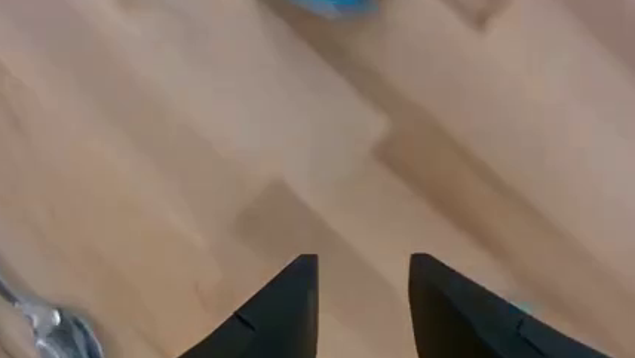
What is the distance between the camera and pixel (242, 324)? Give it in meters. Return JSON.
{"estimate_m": 0.071}
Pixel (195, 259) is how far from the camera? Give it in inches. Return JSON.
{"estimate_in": 7.6}
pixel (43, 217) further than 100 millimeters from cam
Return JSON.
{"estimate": true}
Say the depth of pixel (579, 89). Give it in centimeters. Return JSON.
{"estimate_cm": 16.7}
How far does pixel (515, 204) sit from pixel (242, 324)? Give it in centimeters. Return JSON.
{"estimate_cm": 13.3}
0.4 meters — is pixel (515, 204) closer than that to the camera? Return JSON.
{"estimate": true}
